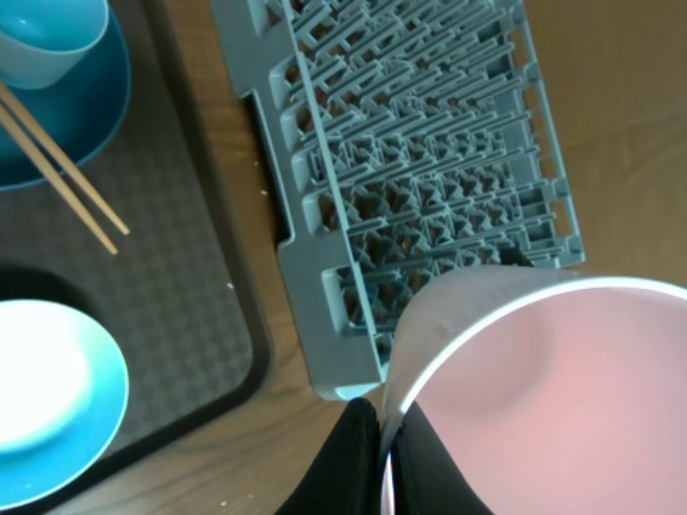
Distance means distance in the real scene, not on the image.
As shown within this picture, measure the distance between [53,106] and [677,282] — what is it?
0.906m

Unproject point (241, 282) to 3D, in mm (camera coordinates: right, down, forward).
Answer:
(-94, 23, 438)

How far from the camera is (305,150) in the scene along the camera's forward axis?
427 mm

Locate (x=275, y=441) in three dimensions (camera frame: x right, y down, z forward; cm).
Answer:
(-6.4, 17.5, 44.6)

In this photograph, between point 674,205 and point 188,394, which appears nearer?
point 188,394

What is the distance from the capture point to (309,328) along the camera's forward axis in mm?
462

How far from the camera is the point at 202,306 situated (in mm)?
416

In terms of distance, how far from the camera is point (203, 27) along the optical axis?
0.458 metres

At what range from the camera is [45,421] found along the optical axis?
328mm

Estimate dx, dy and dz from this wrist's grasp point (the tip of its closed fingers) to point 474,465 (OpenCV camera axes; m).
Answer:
(0.035, 0.031, 0.046)

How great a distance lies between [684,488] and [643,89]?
820 mm

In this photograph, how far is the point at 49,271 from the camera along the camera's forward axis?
34.9cm

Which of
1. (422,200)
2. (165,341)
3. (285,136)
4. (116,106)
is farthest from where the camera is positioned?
(422,200)

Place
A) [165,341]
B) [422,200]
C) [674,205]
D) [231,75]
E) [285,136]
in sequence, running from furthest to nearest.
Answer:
[674,205]
[422,200]
[231,75]
[285,136]
[165,341]

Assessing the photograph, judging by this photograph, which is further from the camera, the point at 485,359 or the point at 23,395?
the point at 23,395

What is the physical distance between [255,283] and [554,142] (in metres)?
0.532

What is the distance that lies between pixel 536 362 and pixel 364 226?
32.6 cm

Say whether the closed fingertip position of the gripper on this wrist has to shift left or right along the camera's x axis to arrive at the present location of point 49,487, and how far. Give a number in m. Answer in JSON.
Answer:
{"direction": "left", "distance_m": 0.184}

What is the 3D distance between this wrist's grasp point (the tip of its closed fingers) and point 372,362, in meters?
0.321

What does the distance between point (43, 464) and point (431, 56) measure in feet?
2.004

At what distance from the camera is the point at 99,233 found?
315mm

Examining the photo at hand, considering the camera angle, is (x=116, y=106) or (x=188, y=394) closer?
(x=116, y=106)

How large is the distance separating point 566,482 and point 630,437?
0.023m

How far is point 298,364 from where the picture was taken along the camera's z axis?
18.66 inches

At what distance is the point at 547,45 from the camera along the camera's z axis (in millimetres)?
825

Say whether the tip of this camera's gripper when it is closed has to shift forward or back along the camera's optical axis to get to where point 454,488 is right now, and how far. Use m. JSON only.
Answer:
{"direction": "back", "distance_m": 0.034}

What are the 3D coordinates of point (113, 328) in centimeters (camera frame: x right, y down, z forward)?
(-17.6, 5.5, 37.0)
